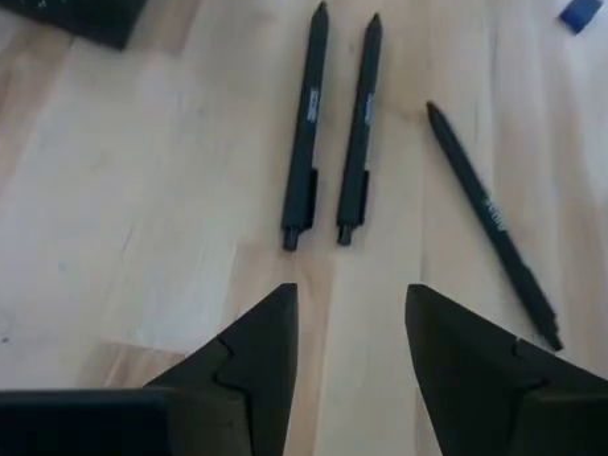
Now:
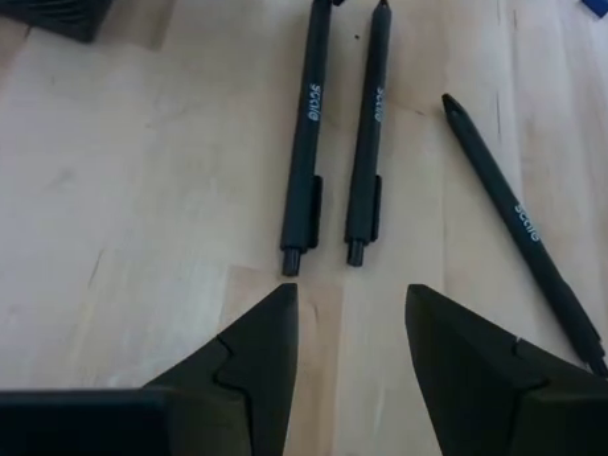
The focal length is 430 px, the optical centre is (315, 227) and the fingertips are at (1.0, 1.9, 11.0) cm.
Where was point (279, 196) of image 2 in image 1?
[280, 185]
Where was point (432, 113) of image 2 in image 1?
[417, 117]
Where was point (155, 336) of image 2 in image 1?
[175, 299]
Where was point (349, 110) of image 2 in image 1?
[343, 113]
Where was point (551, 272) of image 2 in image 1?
[516, 258]
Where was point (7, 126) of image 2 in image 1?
[56, 120]
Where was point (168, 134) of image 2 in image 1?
[186, 130]
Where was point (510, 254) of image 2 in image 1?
[480, 241]
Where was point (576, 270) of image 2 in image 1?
[539, 257]
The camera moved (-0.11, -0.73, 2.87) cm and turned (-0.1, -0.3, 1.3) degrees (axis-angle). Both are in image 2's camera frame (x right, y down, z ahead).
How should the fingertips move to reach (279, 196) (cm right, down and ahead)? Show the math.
Same point in image 1: (280, 185)
Lens distortion: small
Without the rotation = (280, 185) rotated by (0.1, 0.3, -1.3) degrees = (281, 185)
Parallax in y = 185 - 196 = -11 px
Pixels from centre = 185 - 227 = -42 px
Depth = (focal length · move down - pixels from centre · move ahead) / parallax = (430 · (-0.73) - (-42) · 2.87) / (-11) = (-313.9 - (-120.54)) / (-11) = -193.36 / (-11) = 17.6 cm
Right of the camera = (x - centre x) · depth / focal length = (279 - 315) · 17.6 / 430 = -1.5 cm
Down from the camera = (y - centre y) · depth / focal length = (196 - 227) · 17.6 / 430 = -1.3 cm
Offset = (right, down, depth) - fingertips = (-1.5, -1.3, 17.6) - (1.0, 1.9, 11.0) = (-2.5, -3.2, 6.6) cm
Is that point where the fingertips would close? no
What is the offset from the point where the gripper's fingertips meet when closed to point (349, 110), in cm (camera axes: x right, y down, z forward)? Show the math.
Same point in image 1: (343, 113)
Lens distortion: small
Without the rotation = (343, 113) rotated by (0.1, 0.3, -1.3) degrees = (343, 112)
Parallax in x = 343 - 349 = -6 px, too small to triangulate
Estimated depth ≈ 19.3 cm
Right of the camera = (x - centre x) · depth / focal length = (349 - 315) · 19.3 / 430 = 1.5 cm
Down from the camera = (y - centre y) · depth / focal length = (110 - 227) · 19.3 / 430 = -5.3 cm
Offset = (right, down, depth) - fingertips = (1.5, -5.3, 19.3) - (1.0, 1.9, 11.0) = (0.5, -7.2, 8.3) cm
Is that point where the fingertips would close? no
